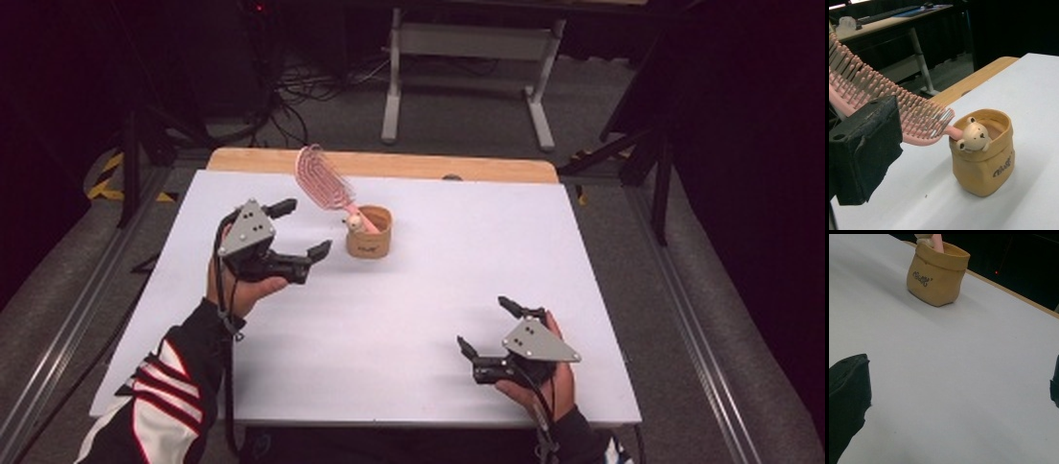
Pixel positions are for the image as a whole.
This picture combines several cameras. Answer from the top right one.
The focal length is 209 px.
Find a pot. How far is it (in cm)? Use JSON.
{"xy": [982, 152], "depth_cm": 21.9}
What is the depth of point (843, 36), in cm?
97.0
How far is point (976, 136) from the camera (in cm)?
20.1
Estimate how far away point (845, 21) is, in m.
1.029
